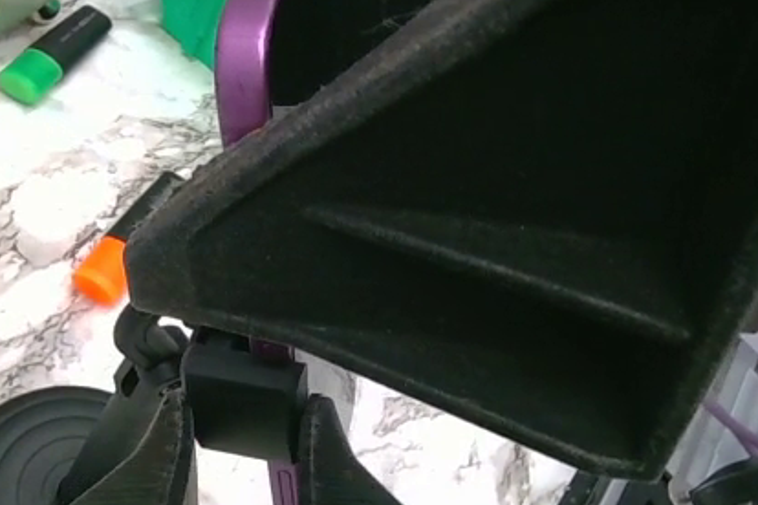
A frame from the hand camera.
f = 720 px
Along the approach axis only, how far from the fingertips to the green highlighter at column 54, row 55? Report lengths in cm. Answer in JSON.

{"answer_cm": 33.0}

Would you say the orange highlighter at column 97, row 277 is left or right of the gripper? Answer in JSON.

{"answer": "left"}

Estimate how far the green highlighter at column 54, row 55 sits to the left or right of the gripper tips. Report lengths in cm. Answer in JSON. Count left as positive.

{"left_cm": 13.9}

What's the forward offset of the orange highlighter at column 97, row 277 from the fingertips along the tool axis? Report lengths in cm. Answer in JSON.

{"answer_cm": 17.7}

